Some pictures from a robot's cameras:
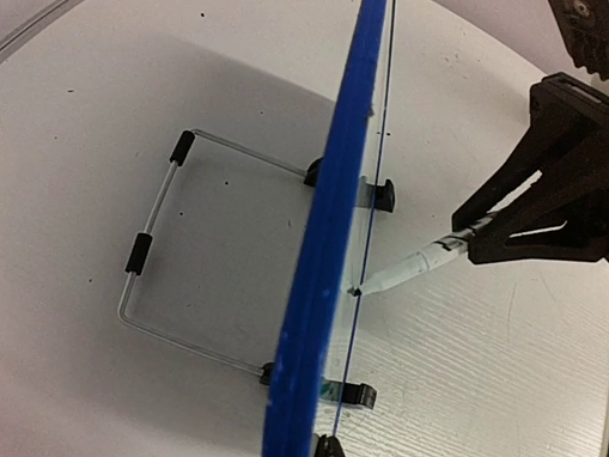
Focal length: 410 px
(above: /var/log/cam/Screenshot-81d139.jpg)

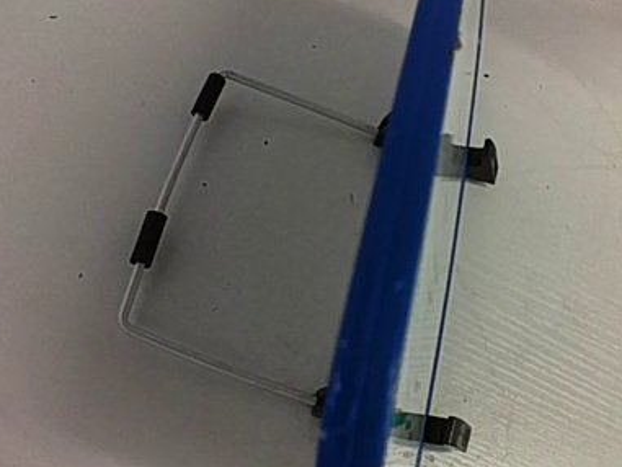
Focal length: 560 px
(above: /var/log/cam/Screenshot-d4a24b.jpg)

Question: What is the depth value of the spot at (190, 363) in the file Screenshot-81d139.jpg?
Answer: 23.8 cm

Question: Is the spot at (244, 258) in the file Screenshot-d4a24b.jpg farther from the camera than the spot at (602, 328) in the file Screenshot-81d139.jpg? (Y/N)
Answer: N

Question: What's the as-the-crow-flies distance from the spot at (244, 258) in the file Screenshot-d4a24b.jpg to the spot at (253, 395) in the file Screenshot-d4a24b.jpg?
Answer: 6.8 cm

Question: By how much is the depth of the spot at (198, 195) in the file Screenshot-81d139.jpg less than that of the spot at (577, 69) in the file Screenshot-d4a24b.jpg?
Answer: 8.9 cm

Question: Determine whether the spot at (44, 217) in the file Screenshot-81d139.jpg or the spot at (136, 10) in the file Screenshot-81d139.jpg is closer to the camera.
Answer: the spot at (44, 217) in the file Screenshot-81d139.jpg

